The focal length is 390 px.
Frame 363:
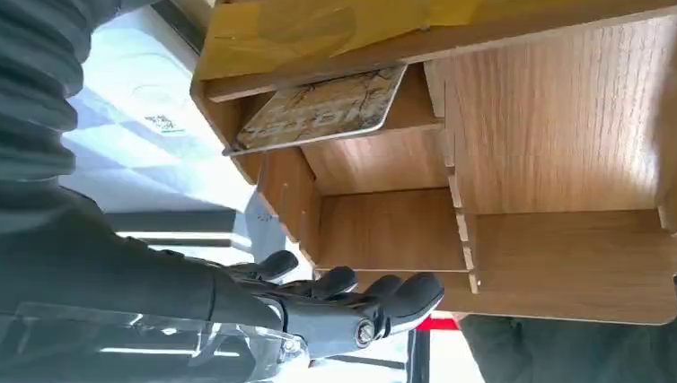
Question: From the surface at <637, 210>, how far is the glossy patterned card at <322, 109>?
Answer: About 19.8 cm apart.

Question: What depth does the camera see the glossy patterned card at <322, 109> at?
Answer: Around 12.7 cm.

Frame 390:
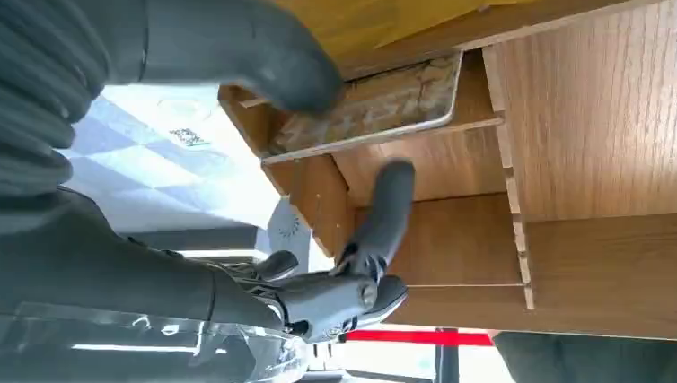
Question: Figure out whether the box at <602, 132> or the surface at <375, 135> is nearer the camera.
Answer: I'd say the surface at <375, 135>.

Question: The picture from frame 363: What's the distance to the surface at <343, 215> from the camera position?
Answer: That's 25.8 cm.

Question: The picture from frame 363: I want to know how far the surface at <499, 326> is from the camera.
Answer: I'd say 82.6 cm.

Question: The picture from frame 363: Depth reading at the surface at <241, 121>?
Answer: I'd estimate 18.9 cm.

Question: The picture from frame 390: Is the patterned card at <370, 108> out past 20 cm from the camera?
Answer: no

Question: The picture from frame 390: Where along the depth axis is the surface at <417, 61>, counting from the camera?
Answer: It's about 12.3 cm away.

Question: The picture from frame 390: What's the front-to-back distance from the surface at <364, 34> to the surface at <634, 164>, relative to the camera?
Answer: The surface at <634, 164> is farther by 4.6 cm.

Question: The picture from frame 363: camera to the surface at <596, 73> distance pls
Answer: The depth is 16.0 cm.

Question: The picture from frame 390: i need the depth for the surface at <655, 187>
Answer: Close to 18.8 cm.

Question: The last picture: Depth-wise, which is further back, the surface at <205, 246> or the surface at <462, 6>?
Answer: Looks like the surface at <205, 246>.

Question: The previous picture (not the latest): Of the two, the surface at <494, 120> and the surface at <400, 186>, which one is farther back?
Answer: The surface at <400, 186>, I'd say.

